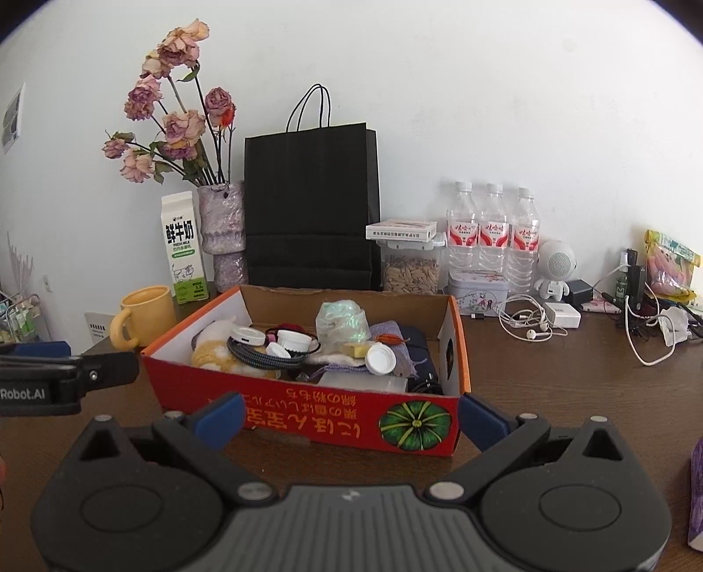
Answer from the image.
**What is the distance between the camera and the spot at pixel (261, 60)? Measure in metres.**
roughly 0.55 m

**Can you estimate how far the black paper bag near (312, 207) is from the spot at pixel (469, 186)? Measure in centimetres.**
roughly 30 cm

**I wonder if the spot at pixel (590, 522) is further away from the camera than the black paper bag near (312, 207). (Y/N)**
N

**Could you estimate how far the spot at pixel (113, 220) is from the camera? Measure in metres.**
roughly 0.82 m

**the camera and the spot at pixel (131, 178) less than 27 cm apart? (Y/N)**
N

